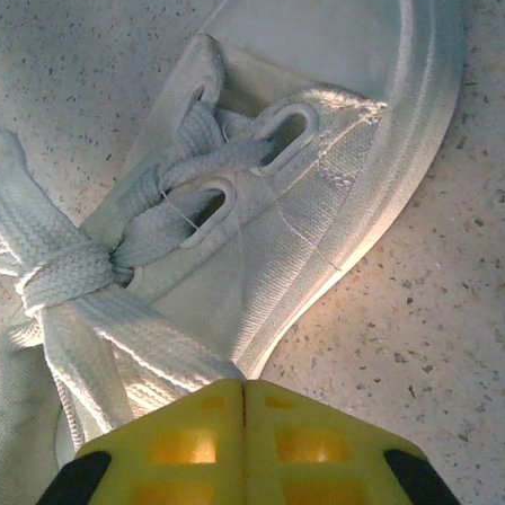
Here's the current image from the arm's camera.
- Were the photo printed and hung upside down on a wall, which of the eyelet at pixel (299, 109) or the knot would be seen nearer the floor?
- The eyelet.
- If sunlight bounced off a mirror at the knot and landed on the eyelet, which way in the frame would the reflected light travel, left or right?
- Right.
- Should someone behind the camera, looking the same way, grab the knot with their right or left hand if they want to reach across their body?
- Right.
